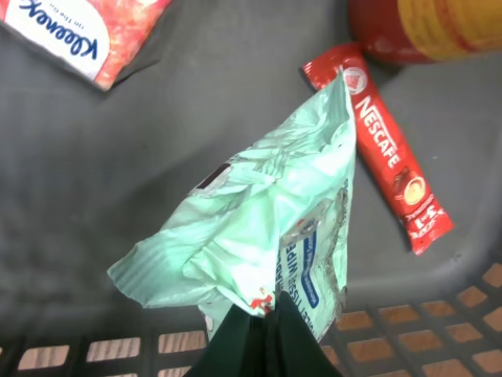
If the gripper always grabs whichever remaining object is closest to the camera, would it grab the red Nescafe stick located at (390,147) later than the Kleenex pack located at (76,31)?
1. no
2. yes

2.

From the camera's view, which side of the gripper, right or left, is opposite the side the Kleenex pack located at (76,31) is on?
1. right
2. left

1.

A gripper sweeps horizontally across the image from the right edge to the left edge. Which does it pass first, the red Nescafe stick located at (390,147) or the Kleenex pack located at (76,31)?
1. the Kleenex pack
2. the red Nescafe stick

2.

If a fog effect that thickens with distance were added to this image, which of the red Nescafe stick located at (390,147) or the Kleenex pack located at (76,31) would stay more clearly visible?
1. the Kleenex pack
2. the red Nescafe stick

1.

